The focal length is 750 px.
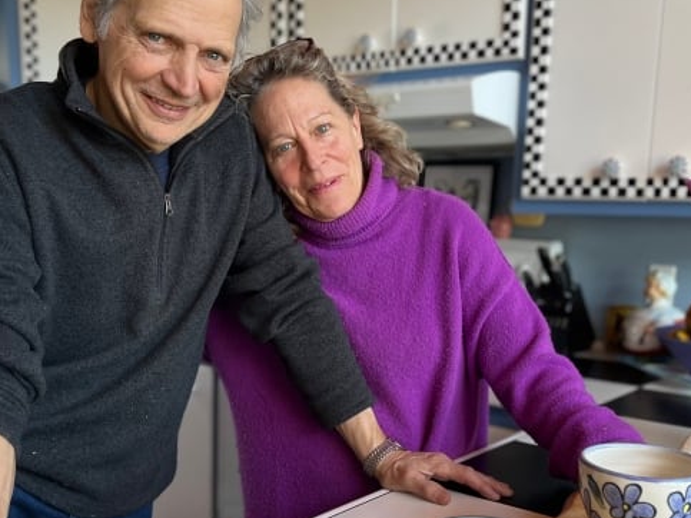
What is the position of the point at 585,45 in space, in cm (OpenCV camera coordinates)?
(56, -50, 175)

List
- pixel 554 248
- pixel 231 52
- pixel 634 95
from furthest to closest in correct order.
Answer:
pixel 554 248 > pixel 634 95 > pixel 231 52

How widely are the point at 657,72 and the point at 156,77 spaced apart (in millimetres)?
1255

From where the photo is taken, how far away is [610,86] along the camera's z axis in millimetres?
1730

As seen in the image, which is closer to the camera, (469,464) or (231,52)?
(231,52)

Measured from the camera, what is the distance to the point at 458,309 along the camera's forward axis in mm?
998

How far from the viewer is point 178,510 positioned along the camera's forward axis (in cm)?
213

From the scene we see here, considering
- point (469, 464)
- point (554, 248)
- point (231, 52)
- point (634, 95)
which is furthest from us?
point (554, 248)

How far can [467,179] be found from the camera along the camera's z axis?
2278 millimetres

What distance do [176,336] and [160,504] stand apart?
1.42 m

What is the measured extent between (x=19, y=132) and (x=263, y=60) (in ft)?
1.16

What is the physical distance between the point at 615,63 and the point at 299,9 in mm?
931

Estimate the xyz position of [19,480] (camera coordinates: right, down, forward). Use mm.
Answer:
(-381, 259, 877)

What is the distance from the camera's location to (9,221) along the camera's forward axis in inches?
29.9

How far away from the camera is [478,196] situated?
7.41 feet

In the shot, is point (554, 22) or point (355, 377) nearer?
point (355, 377)

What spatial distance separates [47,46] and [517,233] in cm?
180

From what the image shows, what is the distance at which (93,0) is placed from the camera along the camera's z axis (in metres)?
0.83

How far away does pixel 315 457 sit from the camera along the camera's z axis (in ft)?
3.33

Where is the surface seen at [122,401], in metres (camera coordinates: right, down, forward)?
(-0.27, 0.17, 0.90)

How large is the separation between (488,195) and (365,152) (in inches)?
47.7

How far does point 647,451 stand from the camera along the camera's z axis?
0.64 meters
